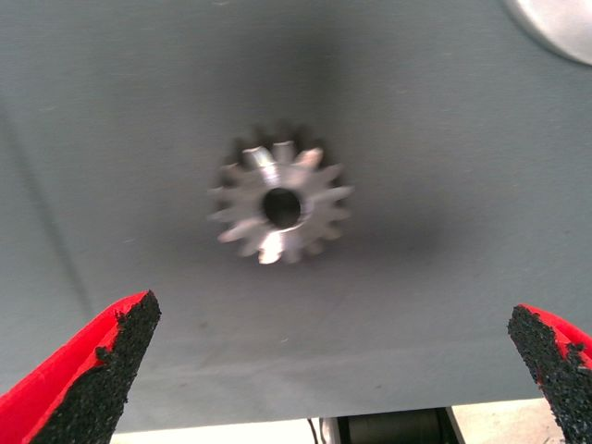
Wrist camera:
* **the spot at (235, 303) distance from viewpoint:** 162 millimeters
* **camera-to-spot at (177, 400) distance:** 195 millimeters
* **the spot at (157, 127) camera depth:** 117 millimeters
